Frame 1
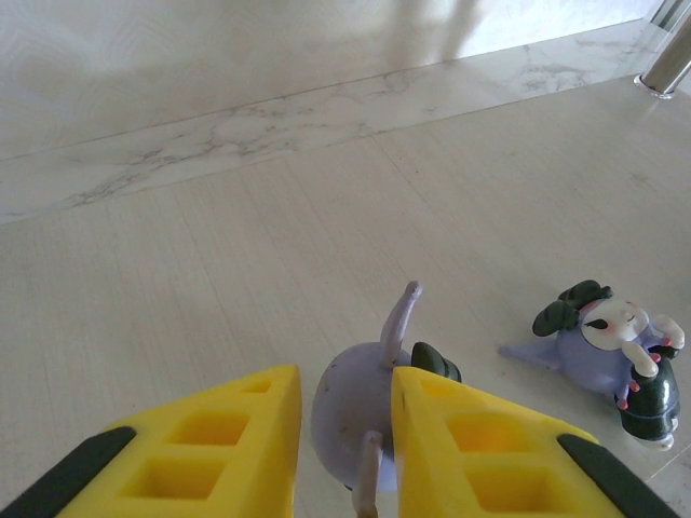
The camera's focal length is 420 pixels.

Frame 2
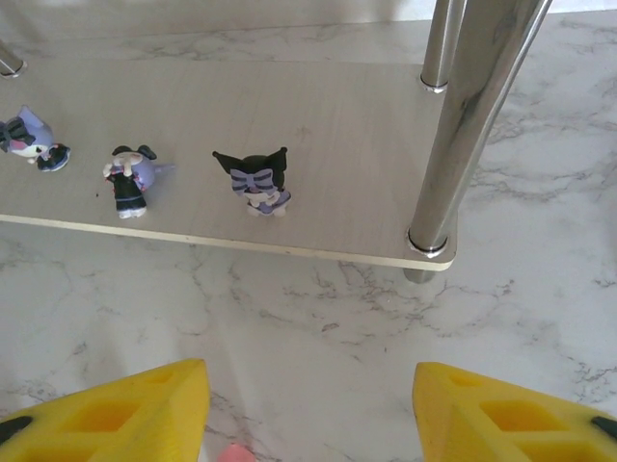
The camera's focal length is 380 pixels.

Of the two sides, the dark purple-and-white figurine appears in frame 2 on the left.
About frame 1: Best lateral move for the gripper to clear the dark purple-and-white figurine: left.
